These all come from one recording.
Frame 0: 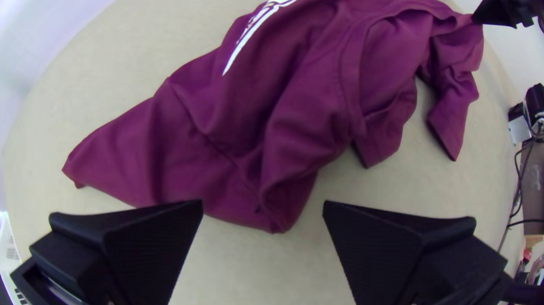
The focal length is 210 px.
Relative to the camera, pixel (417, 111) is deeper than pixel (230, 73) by 6.1 cm.
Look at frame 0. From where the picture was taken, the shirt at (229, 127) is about 12.4 cm away.
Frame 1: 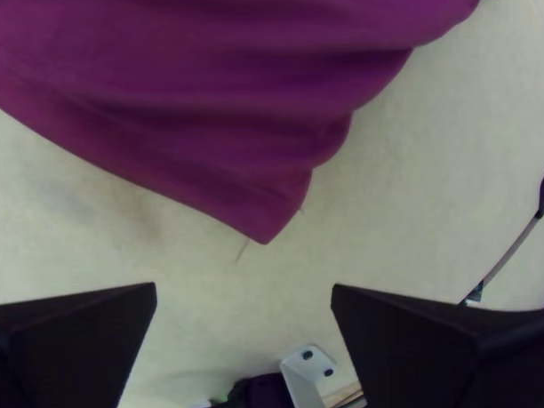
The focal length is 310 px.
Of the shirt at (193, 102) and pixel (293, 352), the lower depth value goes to the shirt at (193, 102).
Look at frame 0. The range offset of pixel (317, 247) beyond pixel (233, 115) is 2.3 cm.
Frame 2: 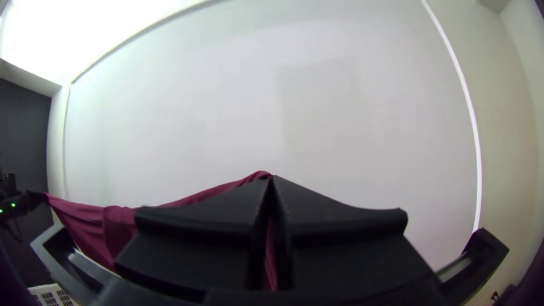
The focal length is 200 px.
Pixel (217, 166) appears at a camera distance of 50.9 cm.
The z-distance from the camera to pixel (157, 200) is 52.1 cm.
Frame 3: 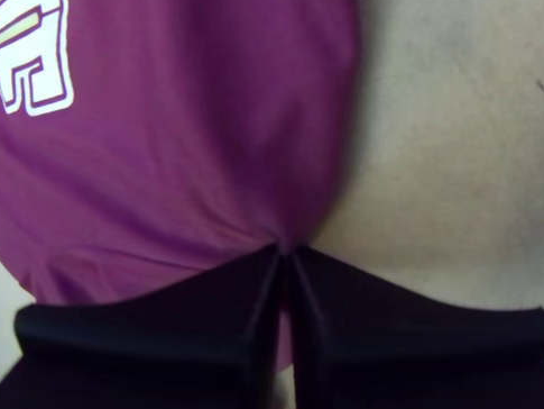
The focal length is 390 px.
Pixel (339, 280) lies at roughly 7.1 cm from the camera.
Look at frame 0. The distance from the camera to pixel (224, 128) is 12.4 cm.
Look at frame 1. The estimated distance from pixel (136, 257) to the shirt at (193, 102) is 7.6 cm.
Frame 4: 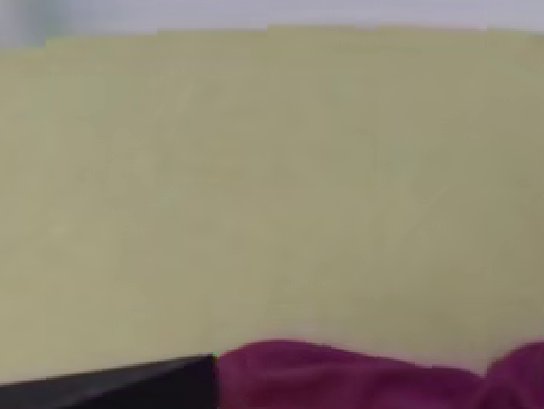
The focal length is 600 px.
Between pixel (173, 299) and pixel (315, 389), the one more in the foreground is pixel (315, 389).
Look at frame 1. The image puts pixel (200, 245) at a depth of 14.0 cm.
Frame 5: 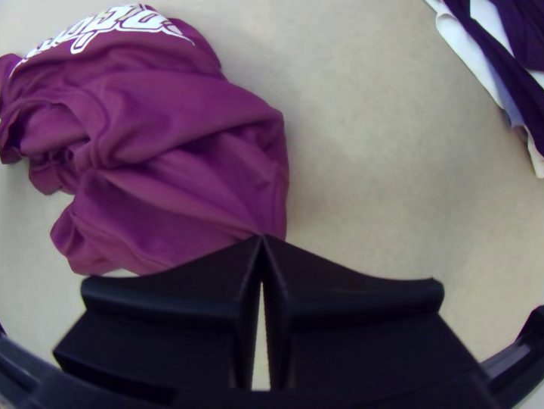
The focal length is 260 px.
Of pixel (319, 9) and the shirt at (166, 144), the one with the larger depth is pixel (319, 9).
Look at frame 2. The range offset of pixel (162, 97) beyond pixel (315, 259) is 53.2 cm.
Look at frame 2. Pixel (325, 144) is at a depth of 47.8 cm.
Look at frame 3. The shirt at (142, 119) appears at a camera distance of 11.2 cm.
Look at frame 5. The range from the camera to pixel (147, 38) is 13.2 cm.
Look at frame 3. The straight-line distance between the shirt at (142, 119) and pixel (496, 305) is 12.3 cm.
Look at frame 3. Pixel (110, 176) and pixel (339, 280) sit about 9.1 cm from each other.
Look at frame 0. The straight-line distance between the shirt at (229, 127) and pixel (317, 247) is 11.1 cm.
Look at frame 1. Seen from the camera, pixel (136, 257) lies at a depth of 13.2 cm.
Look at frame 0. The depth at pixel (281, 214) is 13.5 cm.
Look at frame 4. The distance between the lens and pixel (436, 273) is 33.0 cm.
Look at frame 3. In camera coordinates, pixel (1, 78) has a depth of 13.5 cm.
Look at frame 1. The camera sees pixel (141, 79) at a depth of 10.1 cm.
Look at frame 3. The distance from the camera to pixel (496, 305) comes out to 10.1 cm.
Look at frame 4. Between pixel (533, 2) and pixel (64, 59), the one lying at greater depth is pixel (533, 2).
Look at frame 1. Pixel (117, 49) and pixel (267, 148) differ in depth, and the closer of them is pixel (117, 49).
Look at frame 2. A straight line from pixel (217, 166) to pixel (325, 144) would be 29.1 cm long.
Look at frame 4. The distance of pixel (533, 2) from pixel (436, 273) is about 36.1 cm.
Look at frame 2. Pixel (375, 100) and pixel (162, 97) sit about 65.1 cm from each other.
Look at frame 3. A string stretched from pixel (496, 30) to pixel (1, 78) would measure 18.8 cm.
